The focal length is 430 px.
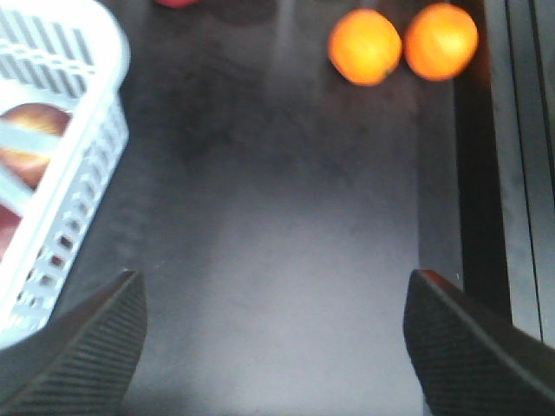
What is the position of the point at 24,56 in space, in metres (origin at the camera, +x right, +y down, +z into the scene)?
(-0.234, -0.128, 0.390)

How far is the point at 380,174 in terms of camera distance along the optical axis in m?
0.473

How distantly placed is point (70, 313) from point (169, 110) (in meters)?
0.403

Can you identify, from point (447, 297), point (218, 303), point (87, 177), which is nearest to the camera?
point (447, 297)

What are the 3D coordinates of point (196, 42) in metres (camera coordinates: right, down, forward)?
(-0.101, -0.181, 0.503)

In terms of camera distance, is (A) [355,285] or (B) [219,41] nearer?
(A) [355,285]

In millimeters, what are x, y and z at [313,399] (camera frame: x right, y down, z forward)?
(28, 183, 391)

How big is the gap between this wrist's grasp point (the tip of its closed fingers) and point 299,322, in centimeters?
30.5

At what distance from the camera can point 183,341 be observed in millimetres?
393

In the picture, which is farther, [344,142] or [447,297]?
[344,142]

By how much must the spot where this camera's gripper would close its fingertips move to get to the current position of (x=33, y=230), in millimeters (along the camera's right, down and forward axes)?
(-159, -9, 155)

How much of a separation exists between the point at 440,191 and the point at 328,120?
0.146 meters

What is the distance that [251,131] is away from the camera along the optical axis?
47.2cm

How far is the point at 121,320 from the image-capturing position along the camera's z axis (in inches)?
4.00

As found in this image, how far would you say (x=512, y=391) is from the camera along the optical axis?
74 mm

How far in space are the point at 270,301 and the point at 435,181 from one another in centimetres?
22.6

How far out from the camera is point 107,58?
1.017 ft

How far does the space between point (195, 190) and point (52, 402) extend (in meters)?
0.376

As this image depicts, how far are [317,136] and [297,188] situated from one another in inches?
2.65

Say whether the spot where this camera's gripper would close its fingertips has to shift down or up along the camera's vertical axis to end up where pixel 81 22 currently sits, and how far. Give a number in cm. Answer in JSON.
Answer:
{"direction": "up", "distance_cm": 16.2}

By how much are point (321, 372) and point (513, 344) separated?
13.58 inches

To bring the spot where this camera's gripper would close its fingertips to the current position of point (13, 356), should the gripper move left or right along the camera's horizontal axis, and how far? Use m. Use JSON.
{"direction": "left", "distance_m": 0.047}

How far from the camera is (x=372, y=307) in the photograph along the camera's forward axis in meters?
0.425

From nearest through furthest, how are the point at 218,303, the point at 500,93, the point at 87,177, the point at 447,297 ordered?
1. the point at 447,297
2. the point at 87,177
3. the point at 218,303
4. the point at 500,93

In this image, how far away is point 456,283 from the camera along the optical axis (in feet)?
1.455

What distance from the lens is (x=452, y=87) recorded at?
0.521 metres

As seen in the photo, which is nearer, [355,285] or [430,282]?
[430,282]
